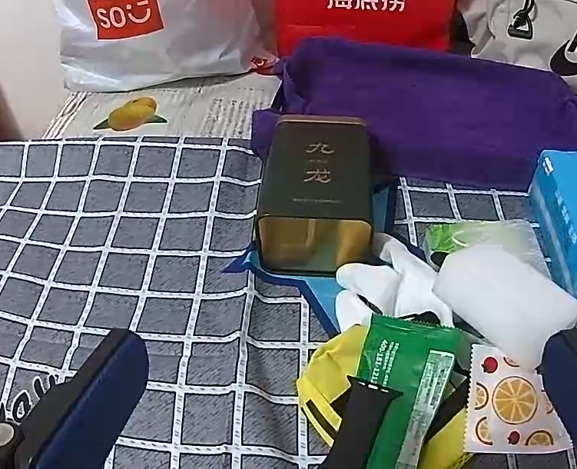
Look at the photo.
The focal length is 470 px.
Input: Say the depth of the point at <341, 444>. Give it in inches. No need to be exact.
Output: 10 in
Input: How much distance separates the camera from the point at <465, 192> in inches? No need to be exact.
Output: 16 in
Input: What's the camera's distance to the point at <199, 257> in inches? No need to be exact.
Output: 14 in
